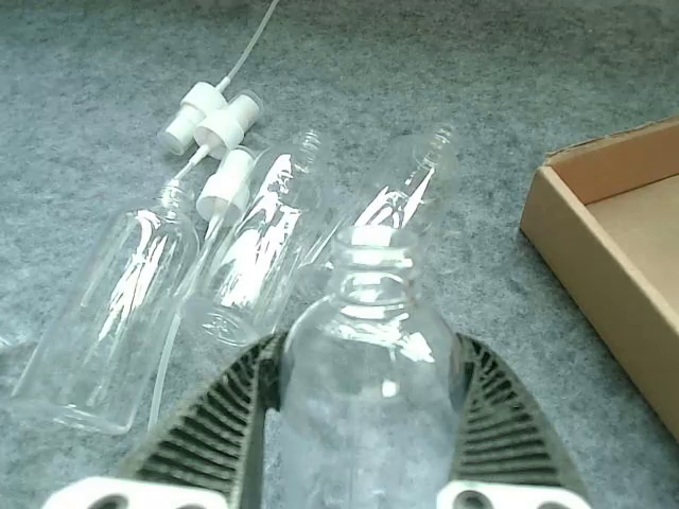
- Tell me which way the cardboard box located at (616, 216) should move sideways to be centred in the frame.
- left
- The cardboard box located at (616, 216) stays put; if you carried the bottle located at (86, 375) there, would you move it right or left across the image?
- right
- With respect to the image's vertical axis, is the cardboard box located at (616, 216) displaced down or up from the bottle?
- up
